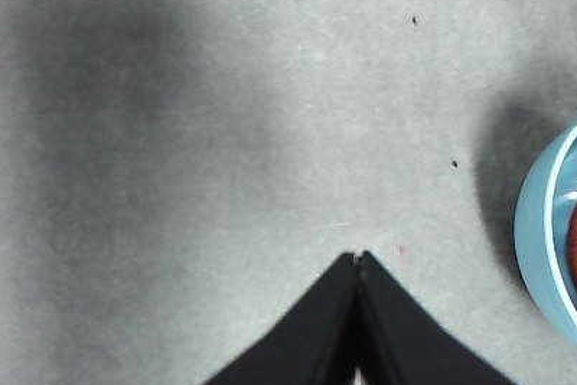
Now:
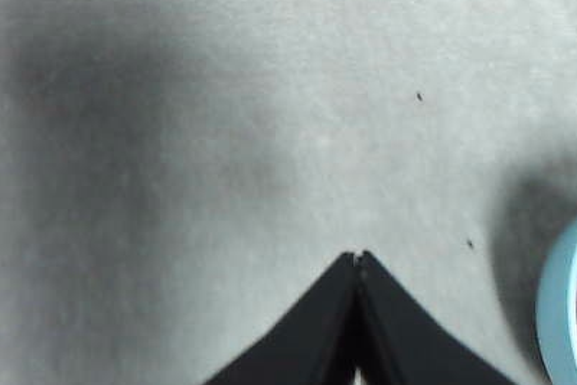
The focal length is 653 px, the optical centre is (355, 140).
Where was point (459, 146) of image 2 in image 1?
[450, 71]
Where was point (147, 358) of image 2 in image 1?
[140, 243]
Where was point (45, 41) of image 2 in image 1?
out of view
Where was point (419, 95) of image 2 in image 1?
[414, 19]
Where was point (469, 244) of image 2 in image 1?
[454, 164]
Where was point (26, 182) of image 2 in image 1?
[28, 69]
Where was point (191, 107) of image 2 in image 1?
[190, 11]
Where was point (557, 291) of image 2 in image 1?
[534, 205]
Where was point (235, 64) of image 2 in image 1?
out of view
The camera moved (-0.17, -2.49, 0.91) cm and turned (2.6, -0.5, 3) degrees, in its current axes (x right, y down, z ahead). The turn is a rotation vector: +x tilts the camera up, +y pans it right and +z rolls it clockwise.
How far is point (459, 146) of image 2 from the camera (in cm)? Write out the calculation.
Same point in image 1: (450, 71)
Lens distortion: small
Corrected for the turn = (450, 71) rotated by (-2.6, 0.5, -3) degrees = (452, 96)
Shift in y = 96 - 146 = -50 px
Pixels from centre = 96 - 140 = -44 px
Depth = (focal length * move down - pixels from centre * move ahead) / shift = (653 * (-2.49) - (-44) * 0.91) / (-50) = (-1625.97 - (-40.04)) / (-50) = -1585.93 / (-50) = 31.7 cm
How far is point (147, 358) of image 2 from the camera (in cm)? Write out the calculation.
Same point in image 1: (140, 243)
Lens distortion: small
Corrected for the turn = (140, 243) rotated by (-2.6, 0.5, -3) degrees = (151, 284)
Shift in y = 284 - 358 = -74 px
Pixels from centre = 284 - 140 = 144 px
Depth = (focal length * move down - pixels from centre * move ahead) / shift = (653 * (-2.49) - 144 * 0.91) / (-74) = (-1625.97 - 131.04) / (-74) = -1757.01 / (-74) = 23.7 cm
